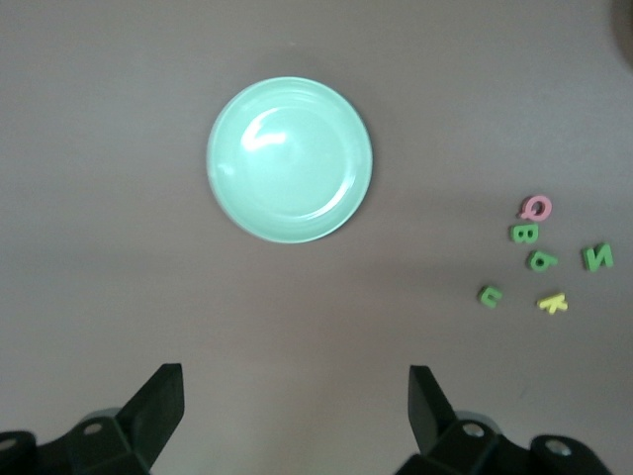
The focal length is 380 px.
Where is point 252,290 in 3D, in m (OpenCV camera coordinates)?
(-0.093, 0.068, 0.534)

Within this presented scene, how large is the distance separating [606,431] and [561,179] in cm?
38.1

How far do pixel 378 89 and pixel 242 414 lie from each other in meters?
0.50

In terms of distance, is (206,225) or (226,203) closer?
(226,203)

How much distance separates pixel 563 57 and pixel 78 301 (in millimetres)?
716

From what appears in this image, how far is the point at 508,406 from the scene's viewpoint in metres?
0.56

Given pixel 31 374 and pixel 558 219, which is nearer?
pixel 558 219

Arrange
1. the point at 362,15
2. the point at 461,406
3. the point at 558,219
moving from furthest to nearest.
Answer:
the point at 461,406, the point at 558,219, the point at 362,15

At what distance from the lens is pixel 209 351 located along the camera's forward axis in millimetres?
557

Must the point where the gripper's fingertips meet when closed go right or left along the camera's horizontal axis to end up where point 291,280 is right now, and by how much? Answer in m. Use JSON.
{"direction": "left", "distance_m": 0.029}

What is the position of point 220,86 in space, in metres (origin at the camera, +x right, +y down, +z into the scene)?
(-0.125, -0.195, 0.479)

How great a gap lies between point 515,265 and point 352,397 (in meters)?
0.29

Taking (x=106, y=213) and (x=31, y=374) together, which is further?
(x=31, y=374)

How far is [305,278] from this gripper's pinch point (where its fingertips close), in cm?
36.3

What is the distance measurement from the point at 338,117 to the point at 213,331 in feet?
1.12

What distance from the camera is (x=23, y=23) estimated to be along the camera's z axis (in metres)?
0.47

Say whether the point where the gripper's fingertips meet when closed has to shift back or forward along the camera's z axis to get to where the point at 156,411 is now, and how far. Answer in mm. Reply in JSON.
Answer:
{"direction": "back", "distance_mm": 38}

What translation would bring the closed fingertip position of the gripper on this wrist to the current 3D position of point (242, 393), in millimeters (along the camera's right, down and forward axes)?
(-104, 164, 406)

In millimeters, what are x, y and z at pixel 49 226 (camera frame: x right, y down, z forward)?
(-375, -22, 528)

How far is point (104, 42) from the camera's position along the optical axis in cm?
47.3

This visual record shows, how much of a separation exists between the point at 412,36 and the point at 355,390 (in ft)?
1.57

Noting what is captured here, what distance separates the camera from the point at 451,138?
1.571 ft

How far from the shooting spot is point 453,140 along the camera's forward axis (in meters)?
0.48

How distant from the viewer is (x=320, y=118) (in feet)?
1.56

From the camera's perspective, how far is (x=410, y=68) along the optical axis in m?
0.46

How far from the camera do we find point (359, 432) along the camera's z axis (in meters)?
0.58

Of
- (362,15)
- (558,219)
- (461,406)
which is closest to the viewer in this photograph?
(362,15)
